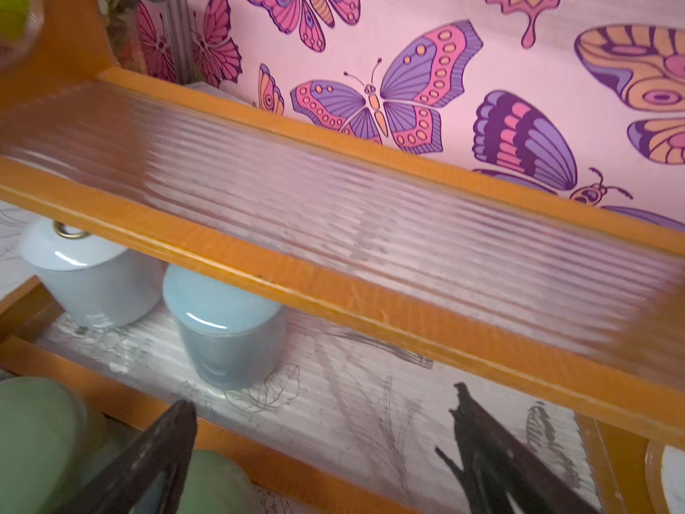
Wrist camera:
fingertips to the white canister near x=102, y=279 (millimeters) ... 191
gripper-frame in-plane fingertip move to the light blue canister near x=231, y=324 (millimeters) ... 54 to the left / 22 down
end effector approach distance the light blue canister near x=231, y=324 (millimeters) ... 70
